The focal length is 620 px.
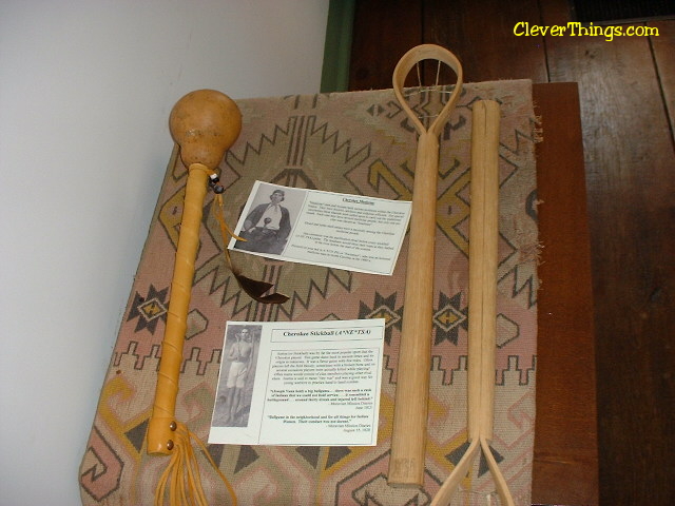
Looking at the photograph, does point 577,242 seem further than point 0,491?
Yes

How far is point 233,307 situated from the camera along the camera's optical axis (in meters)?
0.89

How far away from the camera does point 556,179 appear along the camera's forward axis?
927 millimetres

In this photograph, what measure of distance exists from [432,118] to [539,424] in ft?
1.62

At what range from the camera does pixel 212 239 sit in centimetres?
96

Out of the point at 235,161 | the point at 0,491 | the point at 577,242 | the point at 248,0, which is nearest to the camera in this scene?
the point at 0,491

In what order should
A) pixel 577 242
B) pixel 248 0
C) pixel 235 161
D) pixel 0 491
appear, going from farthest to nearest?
pixel 248 0 → pixel 235 161 → pixel 577 242 → pixel 0 491

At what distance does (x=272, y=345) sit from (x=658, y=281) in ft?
2.83

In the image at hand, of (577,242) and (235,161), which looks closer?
(577,242)

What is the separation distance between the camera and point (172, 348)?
2.75 ft

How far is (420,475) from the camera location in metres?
0.70

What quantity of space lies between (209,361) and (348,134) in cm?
43

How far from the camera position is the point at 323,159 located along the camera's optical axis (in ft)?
3.30

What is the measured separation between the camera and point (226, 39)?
1.30m

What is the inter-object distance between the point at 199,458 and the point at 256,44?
98 cm

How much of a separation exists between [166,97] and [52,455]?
24.1 inches

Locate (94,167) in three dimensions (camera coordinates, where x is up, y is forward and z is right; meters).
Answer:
(0.12, 0.91, -0.35)

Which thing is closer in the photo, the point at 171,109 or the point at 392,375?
the point at 392,375

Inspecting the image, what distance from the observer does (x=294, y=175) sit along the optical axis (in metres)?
1.00

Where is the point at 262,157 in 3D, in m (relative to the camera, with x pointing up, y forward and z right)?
(0.16, 1.03, -0.12)

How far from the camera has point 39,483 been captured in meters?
0.76

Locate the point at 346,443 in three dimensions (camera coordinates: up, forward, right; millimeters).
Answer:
(-231, 756, 11)

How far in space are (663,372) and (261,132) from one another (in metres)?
0.87
